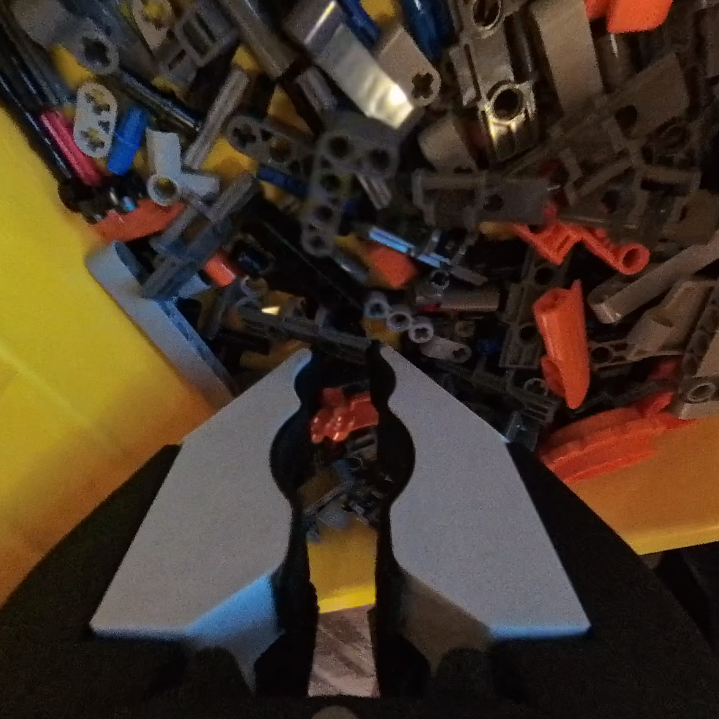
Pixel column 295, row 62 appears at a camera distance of 10.2cm.
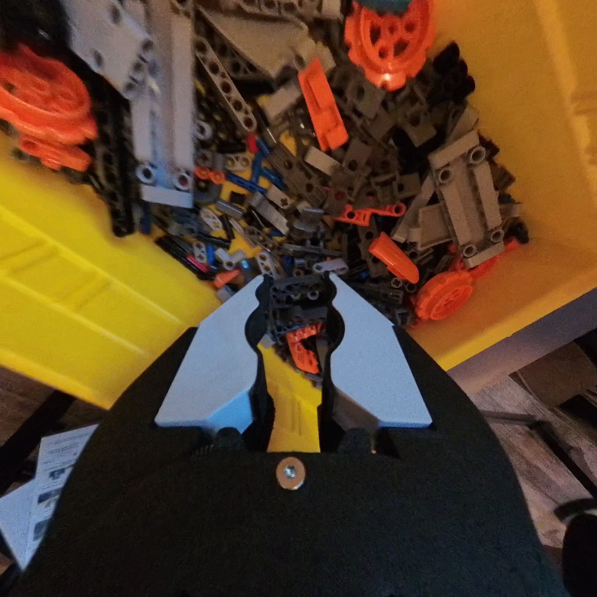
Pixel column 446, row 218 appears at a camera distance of 14.6cm.
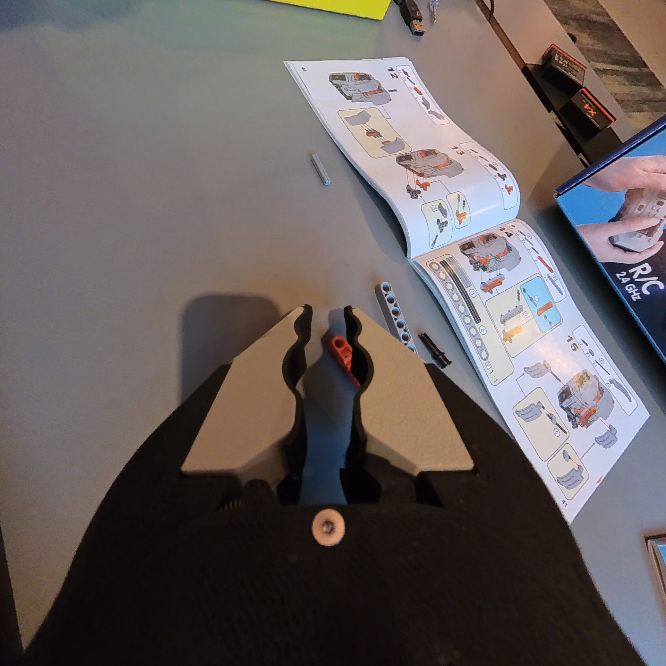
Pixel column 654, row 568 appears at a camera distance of 17.2cm.
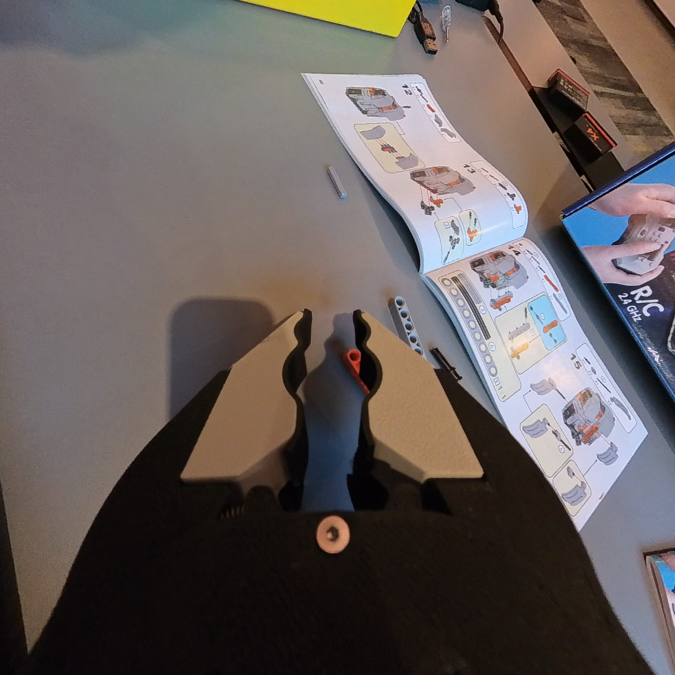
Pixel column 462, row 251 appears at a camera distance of 20.5cm.
